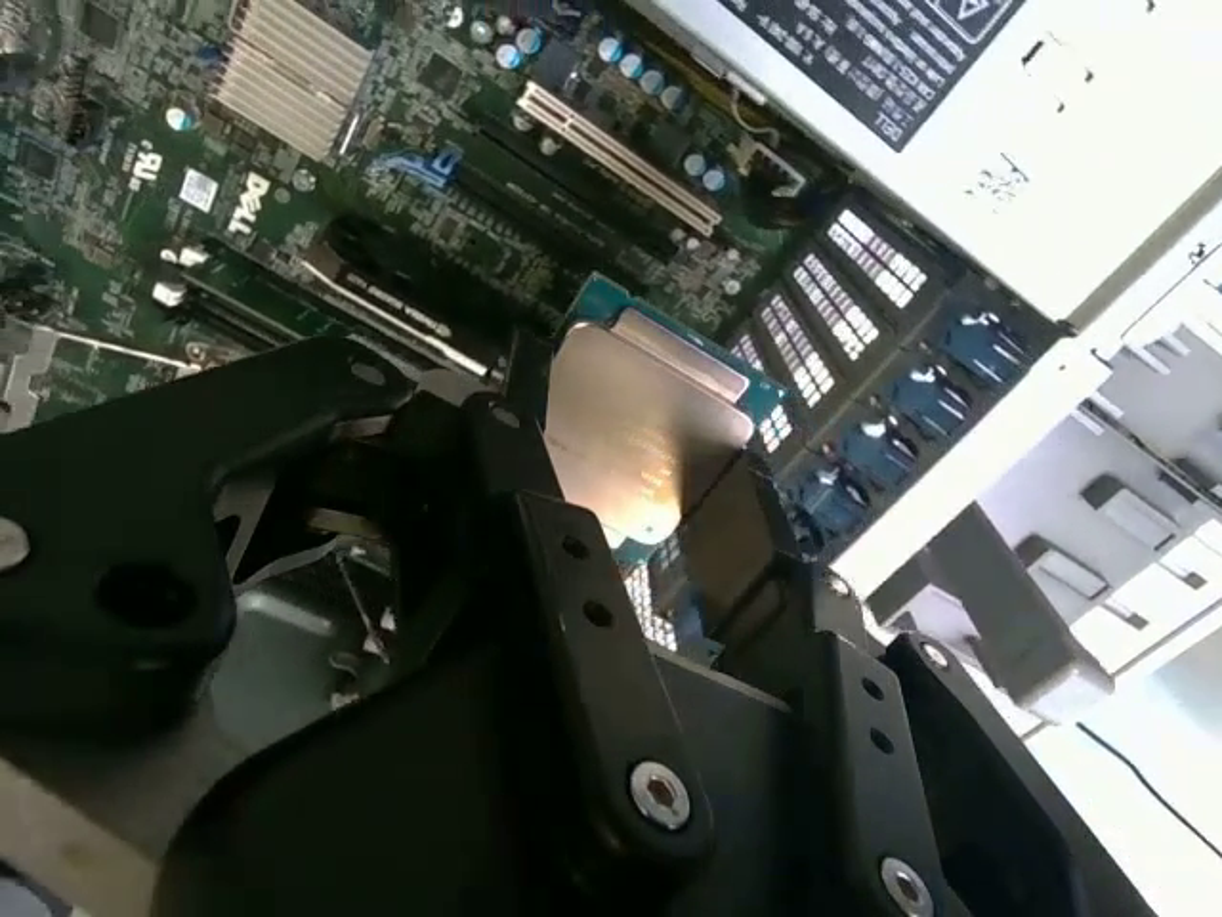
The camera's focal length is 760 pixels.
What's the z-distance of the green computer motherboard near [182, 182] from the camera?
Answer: 0.290 m
